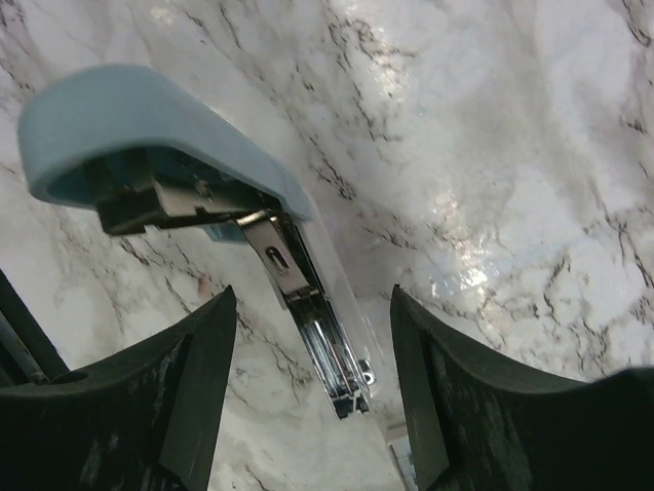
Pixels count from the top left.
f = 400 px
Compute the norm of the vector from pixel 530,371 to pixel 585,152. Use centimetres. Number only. 12.4
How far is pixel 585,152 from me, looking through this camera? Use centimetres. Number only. 16.1
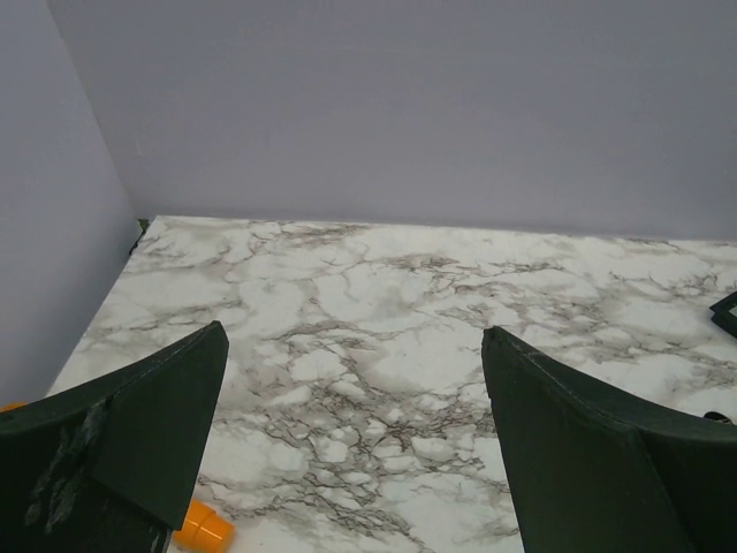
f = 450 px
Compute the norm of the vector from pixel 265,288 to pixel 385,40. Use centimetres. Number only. 32.1
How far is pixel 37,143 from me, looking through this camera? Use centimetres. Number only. 46.9
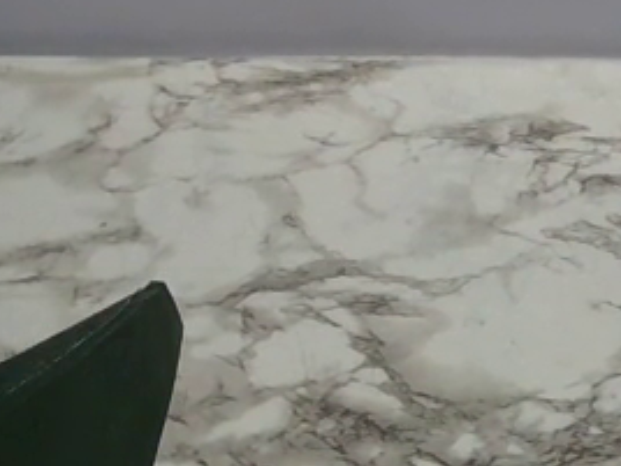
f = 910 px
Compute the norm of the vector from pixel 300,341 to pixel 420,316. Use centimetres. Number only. 6.5
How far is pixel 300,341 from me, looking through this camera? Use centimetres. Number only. 48.5
